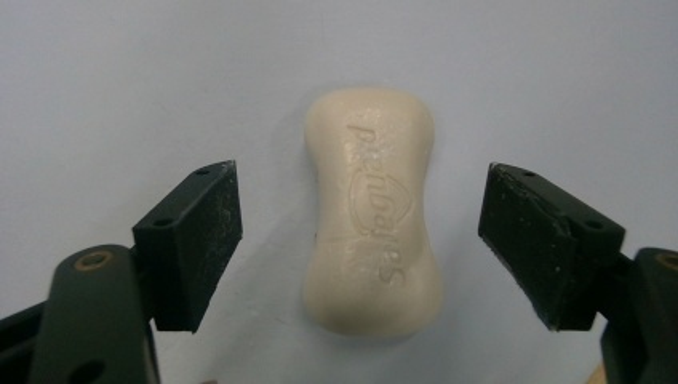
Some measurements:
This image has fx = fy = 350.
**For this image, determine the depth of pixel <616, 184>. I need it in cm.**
15.9

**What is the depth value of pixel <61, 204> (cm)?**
14.6

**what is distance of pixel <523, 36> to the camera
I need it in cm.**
16.9

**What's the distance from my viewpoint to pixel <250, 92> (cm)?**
15.8

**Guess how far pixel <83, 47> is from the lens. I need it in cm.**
15.7

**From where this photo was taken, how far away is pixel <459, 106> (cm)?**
16.1

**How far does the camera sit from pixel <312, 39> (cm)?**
16.3

